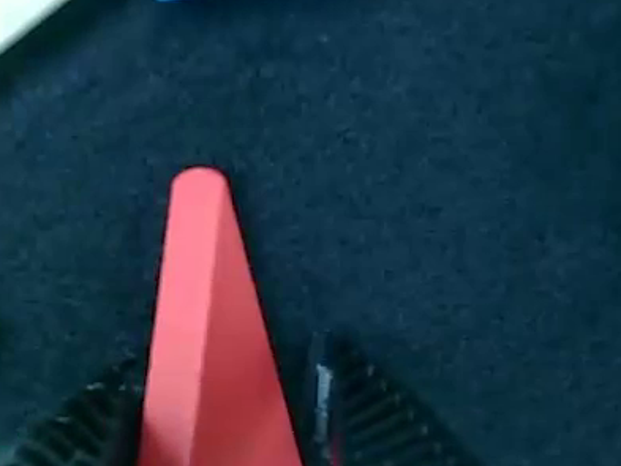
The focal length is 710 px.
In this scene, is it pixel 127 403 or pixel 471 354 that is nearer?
pixel 127 403

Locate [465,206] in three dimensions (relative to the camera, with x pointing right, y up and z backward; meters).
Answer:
(0.026, 0.004, -0.122)

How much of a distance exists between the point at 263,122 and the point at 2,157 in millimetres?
41

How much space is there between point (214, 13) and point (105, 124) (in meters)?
0.023

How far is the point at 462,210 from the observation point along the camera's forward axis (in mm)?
122

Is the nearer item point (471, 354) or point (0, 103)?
point (0, 103)

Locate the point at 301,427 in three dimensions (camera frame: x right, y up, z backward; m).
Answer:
(-0.002, -0.037, -0.133)

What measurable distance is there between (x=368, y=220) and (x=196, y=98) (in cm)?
3.5

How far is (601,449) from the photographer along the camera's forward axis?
146 millimetres

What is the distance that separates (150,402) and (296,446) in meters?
0.036

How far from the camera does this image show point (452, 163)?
119 mm

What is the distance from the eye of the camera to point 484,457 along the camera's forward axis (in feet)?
0.472

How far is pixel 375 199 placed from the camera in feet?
0.391

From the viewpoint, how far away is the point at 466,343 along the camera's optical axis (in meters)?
0.133

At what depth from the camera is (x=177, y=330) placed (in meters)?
0.110

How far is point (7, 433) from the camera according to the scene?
12.7 cm

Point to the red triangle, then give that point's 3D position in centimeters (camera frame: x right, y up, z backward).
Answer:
(198, 283), at (-1.8, -0.8, -11.0)
